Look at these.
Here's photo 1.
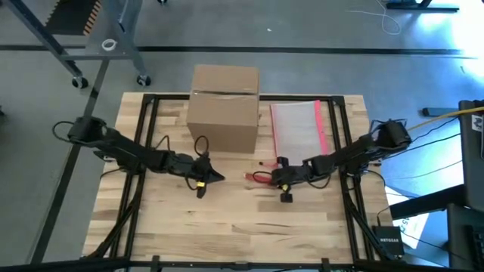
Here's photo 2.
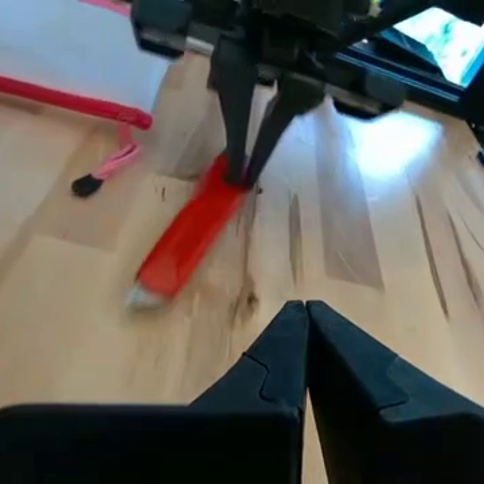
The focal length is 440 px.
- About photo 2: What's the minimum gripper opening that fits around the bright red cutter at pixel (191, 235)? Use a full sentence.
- The true width of the bright red cutter at pixel (191, 235) is 2.8 centimetres.
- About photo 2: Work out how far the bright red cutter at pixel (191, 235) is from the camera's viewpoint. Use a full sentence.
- The bright red cutter at pixel (191, 235) lies at roughly 26.3 centimetres from the camera.
